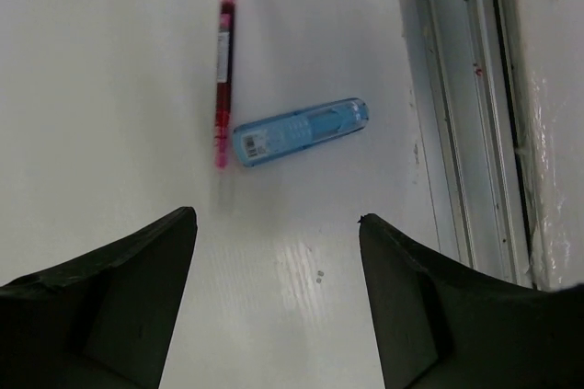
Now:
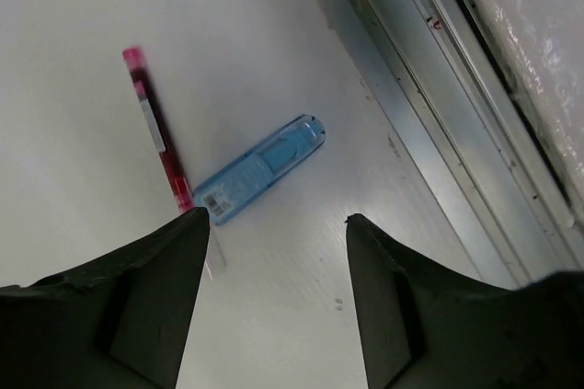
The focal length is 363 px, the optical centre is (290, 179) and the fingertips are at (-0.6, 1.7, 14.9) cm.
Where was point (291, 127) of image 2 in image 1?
[343, 104]
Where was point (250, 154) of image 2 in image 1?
[300, 113]
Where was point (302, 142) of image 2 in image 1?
[347, 120]
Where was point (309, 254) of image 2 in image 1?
[312, 222]
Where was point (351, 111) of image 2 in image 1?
[394, 111]
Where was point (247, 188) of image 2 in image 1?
[286, 141]
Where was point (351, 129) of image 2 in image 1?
[389, 126]
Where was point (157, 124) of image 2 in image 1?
[228, 56]
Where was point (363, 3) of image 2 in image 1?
[429, 31]
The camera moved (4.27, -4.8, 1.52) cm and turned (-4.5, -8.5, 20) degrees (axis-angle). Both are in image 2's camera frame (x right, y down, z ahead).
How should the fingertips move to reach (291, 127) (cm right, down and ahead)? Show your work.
Same point in image 1: (343, 104)
Lens distortion: small
Corrected for the turn = (343, 104) rotated by (4.5, 8.5, -20) degrees = (364, 48)
Parallax in y = 48 - 127 = -79 px
Pixels from centre = 48 - 179 = -131 px
Depth = (focal length * move down - pixels from centre * move ahead) / parallax = (363 * (-4.8) - (-131) * 1.52) / (-79) = (-1742.4 - (-199.12)) / (-79) = -1543.28 / (-79) = 19.5 cm
Right of the camera = (x - centre x) * depth / focal length = (291 - 290) * 19.5 / 363 = 0.1 cm
Down from the camera = (y - centre y) * depth / focal length = (127 - 179) * 19.5 / 363 = -2.8 cm
Offset = (right, down, depth) - fingertips = (0.1, -2.8, 19.5) - (-0.6, 1.7, 14.9) = (0.7, -4.5, 4.6) cm
Between the fingers? no
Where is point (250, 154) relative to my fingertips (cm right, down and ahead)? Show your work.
Same point in image 1: (300, 113)
Lens distortion: small
Corrected for the turn = (300, 113) rotated by (4.5, 8.5, -20) degrees = (325, 74)
Parallax in y = 74 - 154 = -80 px
Pixels from centre = 74 - 179 = -105 px
Depth = (focal length * move down - pixels from centre * move ahead) / parallax = (363 * (-4.8) - (-105) * 1.52) / (-80) = (-1742.4 - (-159.6)) / (-80) = -1582.8 / (-80) = 19.8 cm
Right of the camera = (x - centre x) * depth / focal length = (250 - 290) * 19.8 / 363 = -2.2 cm
Down from the camera = (y - centre y) * depth / focal length = (154 - 179) * 19.8 / 363 = -1.4 cm
Offset = (right, down, depth) - fingertips = (-2.2, -1.4, 19.8) - (-0.6, 1.7, 14.9) = (-1.6, -3.1, 4.9) cm
Between the fingers? no
